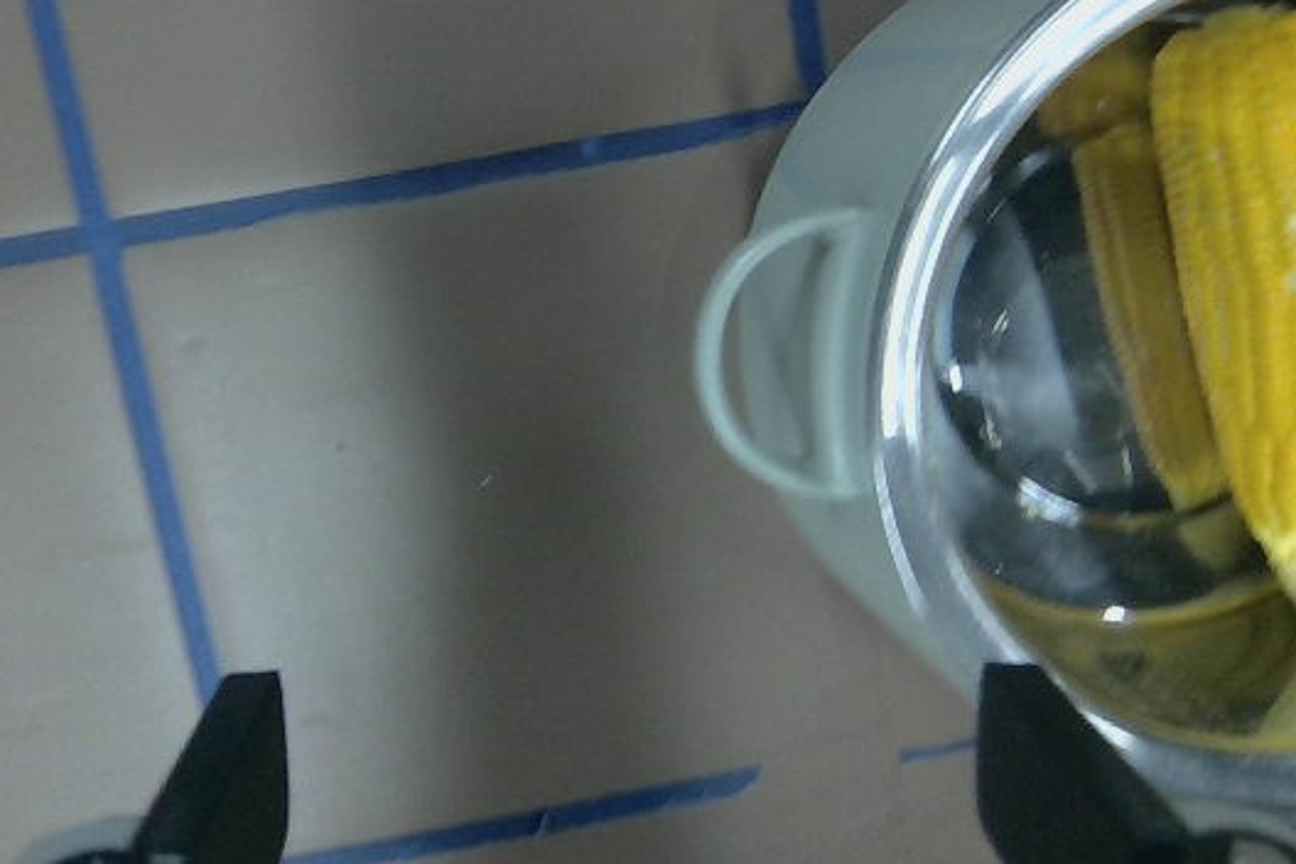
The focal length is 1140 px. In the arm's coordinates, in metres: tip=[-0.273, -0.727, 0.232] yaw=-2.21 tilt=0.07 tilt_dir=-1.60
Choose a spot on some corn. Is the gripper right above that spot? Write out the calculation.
Corn: at (1125, 231)
Spot straight below the gripper: (536, 404)
Error right in the picture ≈ 0.186 m
Error up in the picture ≈ 0.056 m
Picture right, in the arm's axes = (cos(yaw), sin(yaw)) = (cos(-2.21), sin(-2.21)) = (-0.597, -0.803)
Picture up, in the arm's axes = (-sin(yaw), cos(yaw)) = (0.803, -0.597)
Move = error right * picture right + error up * picture up = 0.186 * (-0.597, -0.803) + 0.056 * (0.803, -0.597) = (-0.066, -0.183) m
New position = tip + move = (-0.273, -0.727) + (-0.066, -0.183) = (-0.339, -0.910) m
Distance to move = sqrt((-0.066)^2 + (-0.183)^2) = 0.195 m
Lined up (within 0.02 m)? 0.195 >= 0.02, so no
